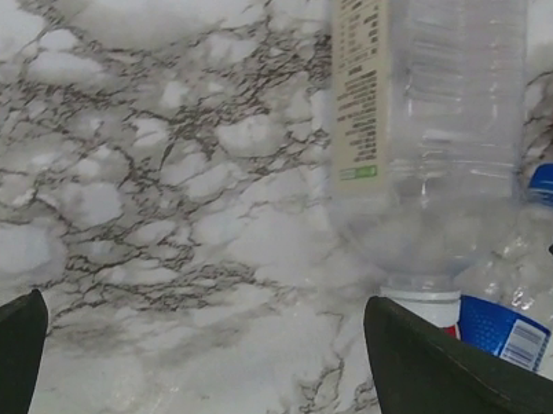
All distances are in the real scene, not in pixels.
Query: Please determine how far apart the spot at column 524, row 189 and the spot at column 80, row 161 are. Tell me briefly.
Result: Approximately 11.4 inches.
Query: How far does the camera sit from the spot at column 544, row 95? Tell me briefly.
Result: Somewhere near 15.3 inches.
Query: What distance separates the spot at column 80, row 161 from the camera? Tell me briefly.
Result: Maybe 10.3 inches.
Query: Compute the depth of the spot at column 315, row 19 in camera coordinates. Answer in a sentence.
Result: The camera is 12.5 inches from the spot at column 315, row 19.
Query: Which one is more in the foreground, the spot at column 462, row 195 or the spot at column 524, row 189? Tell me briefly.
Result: The spot at column 462, row 195, it seems.
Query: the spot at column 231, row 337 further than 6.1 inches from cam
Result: yes
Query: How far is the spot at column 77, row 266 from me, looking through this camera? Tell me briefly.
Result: Its depth is about 10.3 inches.
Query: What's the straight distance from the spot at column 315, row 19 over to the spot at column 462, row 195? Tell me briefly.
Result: About 5.2 inches apart.
